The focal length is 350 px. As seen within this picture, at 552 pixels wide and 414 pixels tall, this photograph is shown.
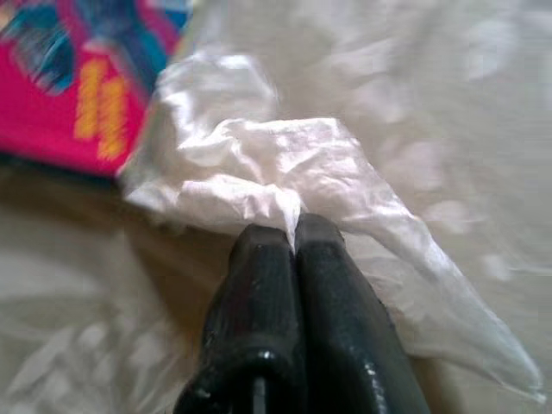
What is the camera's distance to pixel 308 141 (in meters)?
0.108

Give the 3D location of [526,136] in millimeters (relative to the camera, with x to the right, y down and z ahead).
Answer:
(95, -26, 129)

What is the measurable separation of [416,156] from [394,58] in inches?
1.64

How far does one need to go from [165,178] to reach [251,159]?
0.029 m

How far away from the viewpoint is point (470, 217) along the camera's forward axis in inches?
4.70

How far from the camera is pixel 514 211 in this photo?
122mm

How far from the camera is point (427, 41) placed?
135mm

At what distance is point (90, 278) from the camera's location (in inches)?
4.39

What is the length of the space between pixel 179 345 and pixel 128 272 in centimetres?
2.9

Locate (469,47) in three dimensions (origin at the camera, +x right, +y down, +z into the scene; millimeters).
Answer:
(77, -62, 135)

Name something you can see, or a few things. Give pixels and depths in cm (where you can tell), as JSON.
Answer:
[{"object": "book", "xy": [77, 95], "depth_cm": 10.6}, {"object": "crumpled clear plastic wrapper", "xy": [260, 172]}]

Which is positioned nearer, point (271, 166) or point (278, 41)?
point (271, 166)

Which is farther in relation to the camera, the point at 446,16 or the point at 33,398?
the point at 446,16

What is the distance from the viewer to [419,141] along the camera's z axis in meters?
0.124

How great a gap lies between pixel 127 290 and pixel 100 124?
2.07 inches

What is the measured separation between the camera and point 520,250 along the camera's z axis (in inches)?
4.69

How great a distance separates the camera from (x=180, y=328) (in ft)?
0.365
